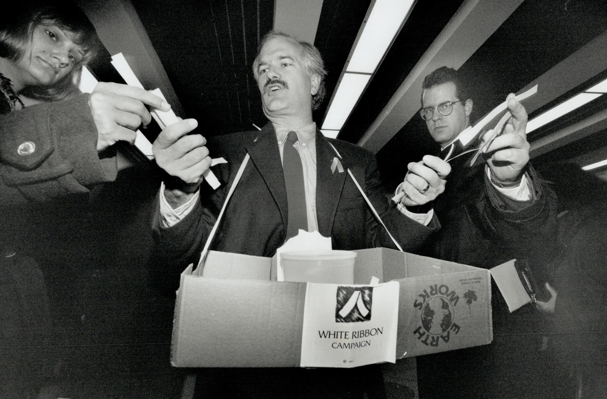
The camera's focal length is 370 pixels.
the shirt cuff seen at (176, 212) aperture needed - 9.2 centimeters.
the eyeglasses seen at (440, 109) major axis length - 13.3 centimeters.
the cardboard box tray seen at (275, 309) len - 44.9 centimeters.
